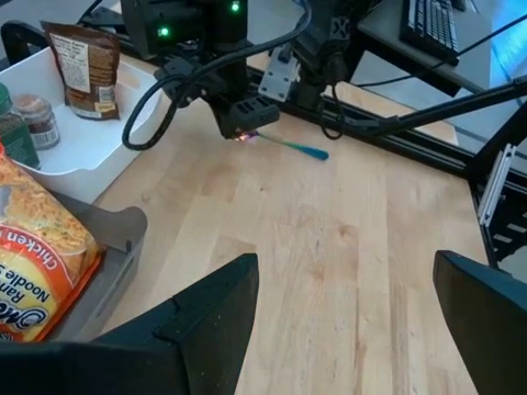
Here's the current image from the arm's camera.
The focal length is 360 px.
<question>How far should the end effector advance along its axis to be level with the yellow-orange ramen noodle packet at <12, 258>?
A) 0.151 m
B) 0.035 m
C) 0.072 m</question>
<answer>A) 0.151 m</answer>
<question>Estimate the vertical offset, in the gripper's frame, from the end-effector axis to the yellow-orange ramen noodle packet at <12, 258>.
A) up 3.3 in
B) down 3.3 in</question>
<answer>B) down 3.3 in</answer>
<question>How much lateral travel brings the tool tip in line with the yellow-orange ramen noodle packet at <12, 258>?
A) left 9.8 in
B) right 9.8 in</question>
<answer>A) left 9.8 in</answer>
